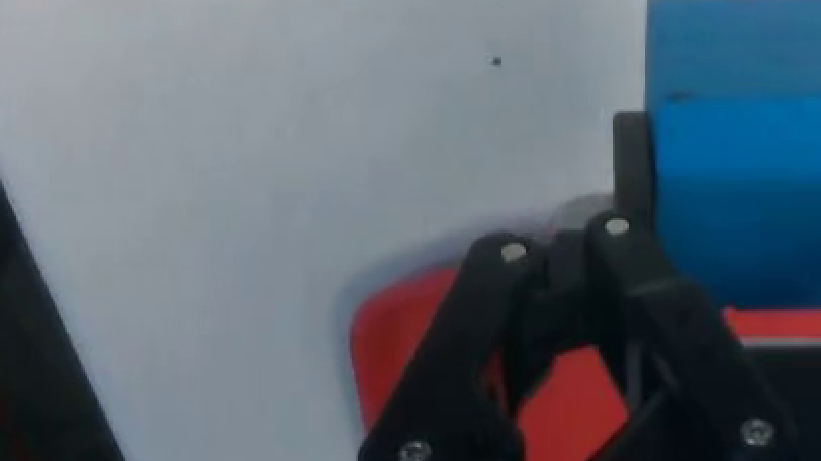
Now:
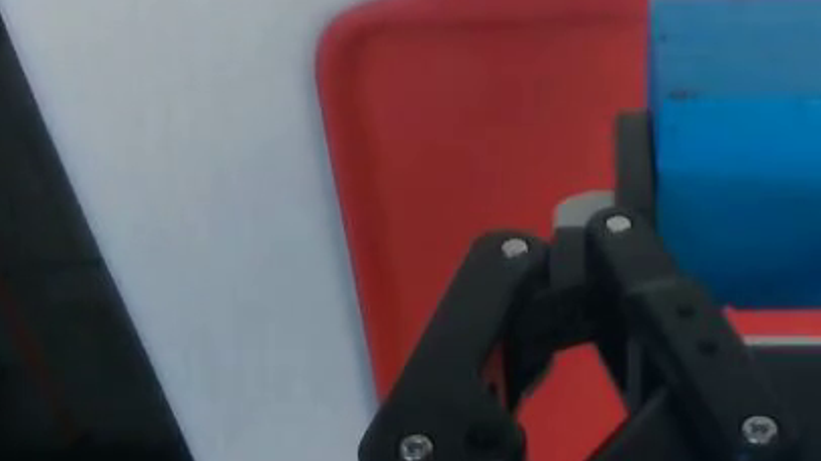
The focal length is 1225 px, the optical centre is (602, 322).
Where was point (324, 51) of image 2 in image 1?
[353, 330]
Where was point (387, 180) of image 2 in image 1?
hidden
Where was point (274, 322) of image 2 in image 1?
out of view
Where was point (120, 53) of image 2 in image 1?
[160, 331]
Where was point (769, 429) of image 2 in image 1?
moved
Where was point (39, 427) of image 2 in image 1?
out of view
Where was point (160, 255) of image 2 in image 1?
out of view
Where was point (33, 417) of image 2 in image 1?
out of view
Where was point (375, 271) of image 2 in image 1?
out of view
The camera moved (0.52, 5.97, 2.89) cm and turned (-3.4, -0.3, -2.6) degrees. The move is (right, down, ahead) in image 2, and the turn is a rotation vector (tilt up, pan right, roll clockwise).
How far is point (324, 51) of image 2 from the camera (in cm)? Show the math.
Same point in image 1: (353, 330)
Lens distortion: small
Corrected for the turn = (353, 330) rotated by (3.4, 0.3, 2.6) degrees = (361, 246)
Disparity in y = 246 - 51 = 195 px
Pixels from centre = 246 - 322 = -76 px
Depth = (focal length · move down - pixels from centre · move ahead) / disparity = (1225 · 5.97 - (-76) · 2.89) / 195 = (7313.25 - (-219.64)) / 195 = 7532.89 / 195 = 38.6 cm
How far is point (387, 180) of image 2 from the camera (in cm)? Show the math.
Same point in image 1: hidden, so can't triangulate
Estimated depth ≈ 43.9 cm
